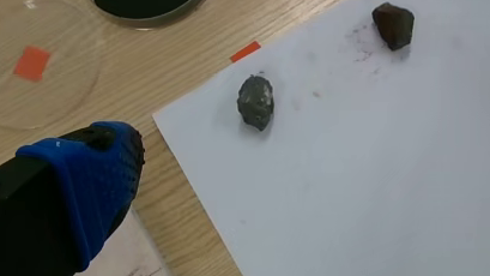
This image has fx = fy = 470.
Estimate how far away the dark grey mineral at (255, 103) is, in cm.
25.8
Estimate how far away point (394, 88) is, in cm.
27.1
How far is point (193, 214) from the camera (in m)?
0.26
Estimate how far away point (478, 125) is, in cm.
26.1
